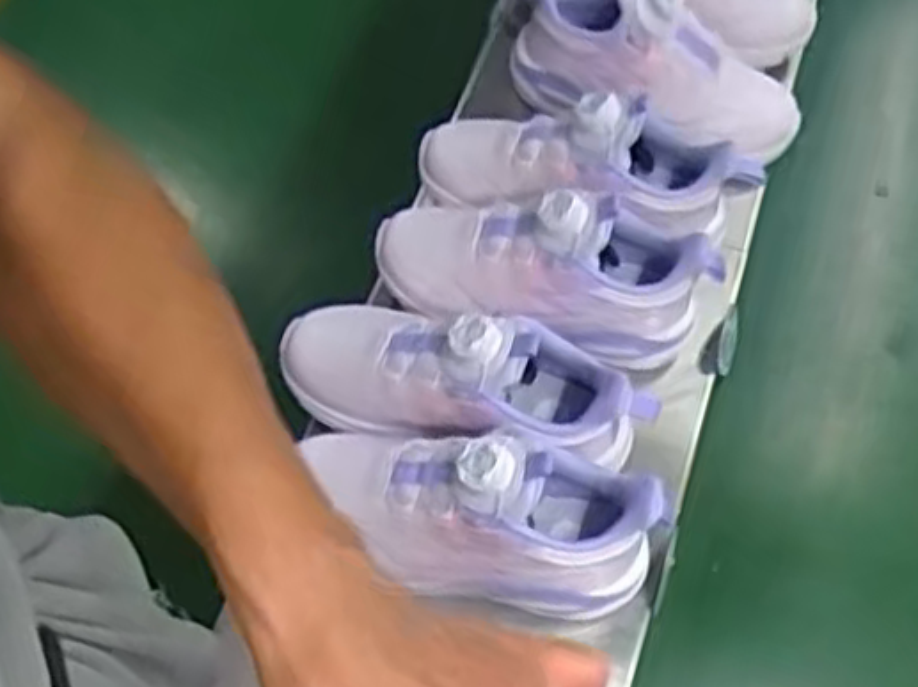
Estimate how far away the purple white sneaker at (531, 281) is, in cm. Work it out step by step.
Edge pixels: (381, 222), (696, 309)
Actual size across the line of sight ~ 21.0 cm
Apparent size = sqrt((696 - 381)**2 + (309 - 222)**2) = 327 px
Focal length ~ 1160 px
Depth = focal length * actual size / apparent size = 1160 * 21.0 / 327 = 74.5 cm
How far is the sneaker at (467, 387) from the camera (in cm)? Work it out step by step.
Edge pixels: (278, 353), (658, 406)
Actual size across the line of sight ~ 23.5 cm
Apparent size = sqrt((658 - 278)**2 + (406 - 353)**2) = 384 px
Depth = focal length * actual size / apparent size = 1160 * 23.5 / 384 = 71.0 cm
